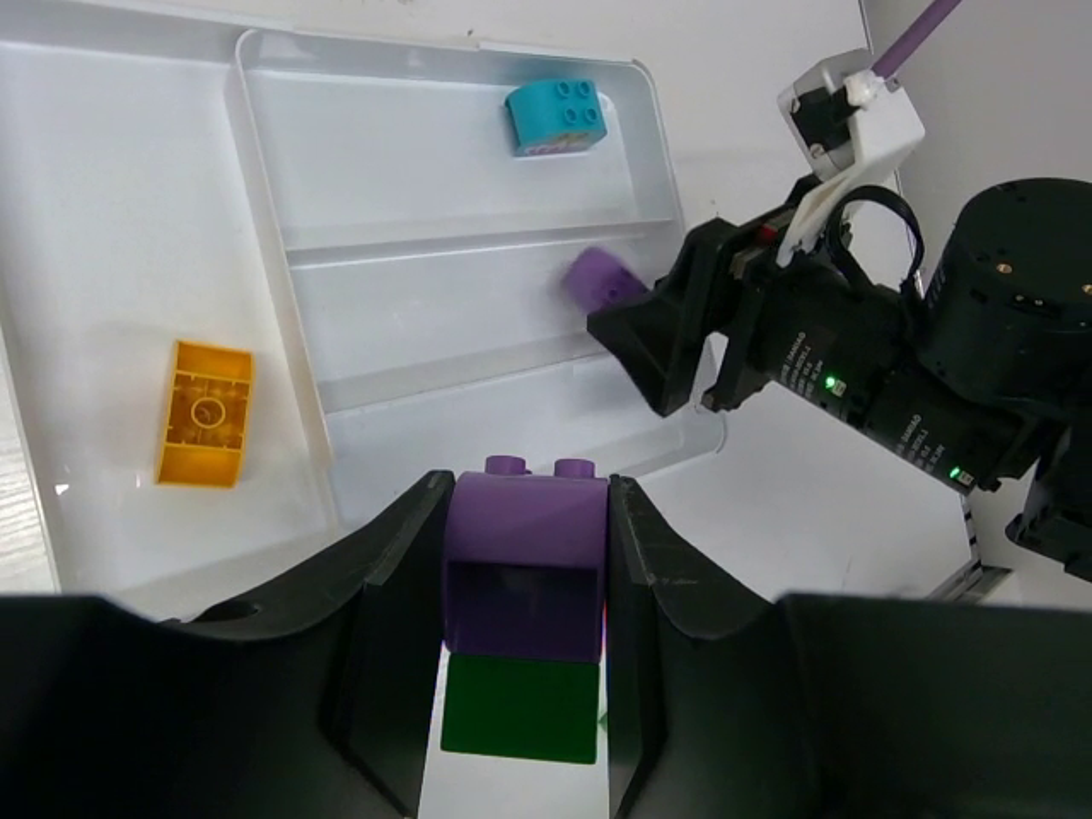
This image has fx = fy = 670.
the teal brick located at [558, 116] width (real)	5.7 cm
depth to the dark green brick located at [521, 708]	13.6 cm
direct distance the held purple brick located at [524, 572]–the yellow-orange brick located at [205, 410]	20.8 cm
